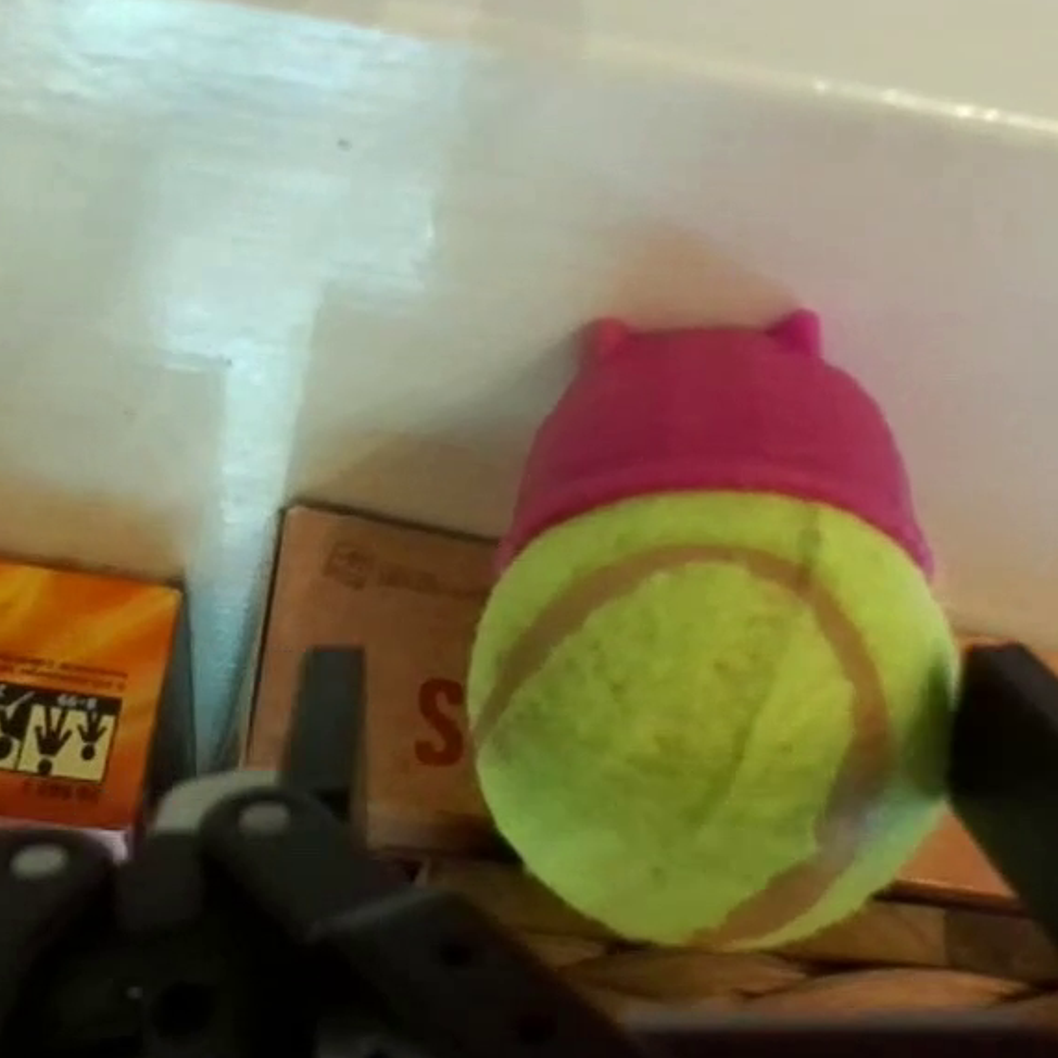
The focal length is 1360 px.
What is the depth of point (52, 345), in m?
0.213
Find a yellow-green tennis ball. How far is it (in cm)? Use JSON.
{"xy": [710, 679], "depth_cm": 16.1}
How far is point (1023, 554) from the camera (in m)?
0.241
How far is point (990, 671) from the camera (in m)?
0.152
